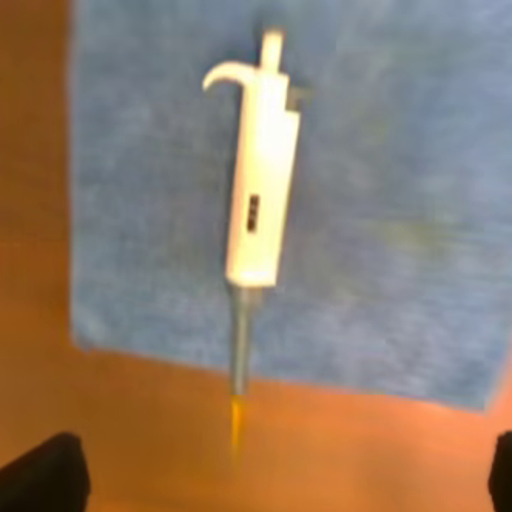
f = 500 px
Seen from the wrist camera, the cloth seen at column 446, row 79 is offset from the fingertips by 8.2cm to the right.
Along the tool axis, the cloth sits beyond the tool tip by 24.2cm.
